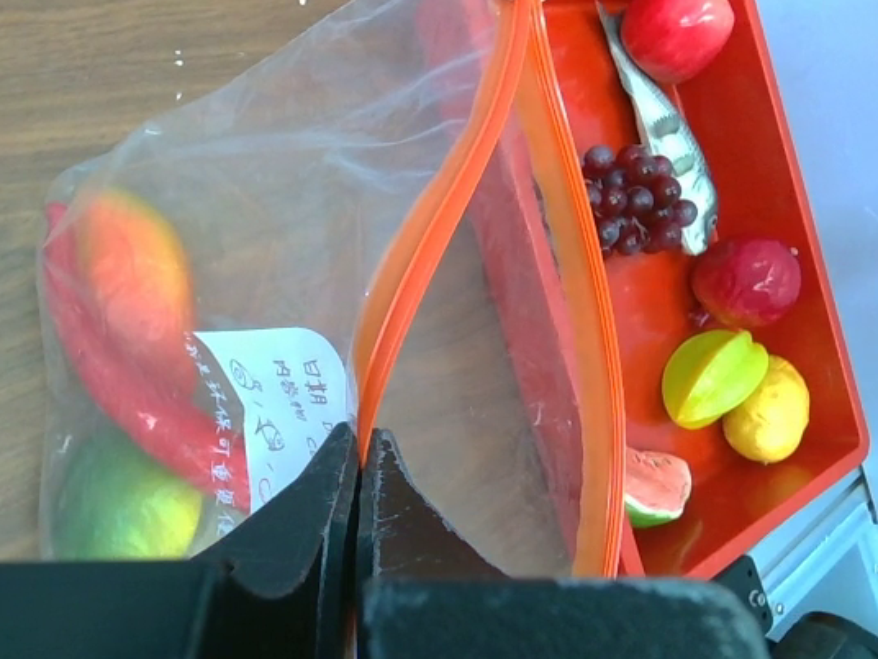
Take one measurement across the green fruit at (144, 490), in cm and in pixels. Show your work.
True size: about 7.0 cm
Edge pixels: (59, 490), (199, 490)
Size in the image = 199 - 59 = 140 px
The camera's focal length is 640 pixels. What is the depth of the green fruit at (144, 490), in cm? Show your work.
Depth = focal length * true size / size in the image = 640 * 7.0 / 140 = 32.0 cm
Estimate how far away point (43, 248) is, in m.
0.319
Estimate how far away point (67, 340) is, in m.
0.315
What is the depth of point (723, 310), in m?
0.505
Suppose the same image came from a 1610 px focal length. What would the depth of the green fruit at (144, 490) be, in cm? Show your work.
Depth = focal length * true size / size in the image = 1610 * 7.0 / 140 = 80.5 cm
